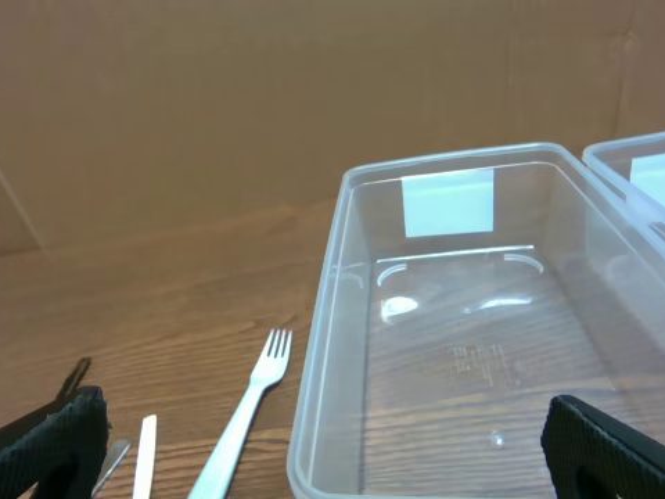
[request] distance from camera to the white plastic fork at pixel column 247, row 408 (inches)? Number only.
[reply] 12.4
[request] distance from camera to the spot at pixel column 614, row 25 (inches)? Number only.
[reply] 20.8
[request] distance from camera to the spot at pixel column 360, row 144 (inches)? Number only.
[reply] 23.3
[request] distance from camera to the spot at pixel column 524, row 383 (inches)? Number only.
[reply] 11.7
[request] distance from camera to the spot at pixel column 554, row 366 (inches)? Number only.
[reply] 12.0
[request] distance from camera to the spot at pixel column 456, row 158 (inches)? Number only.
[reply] 14.8
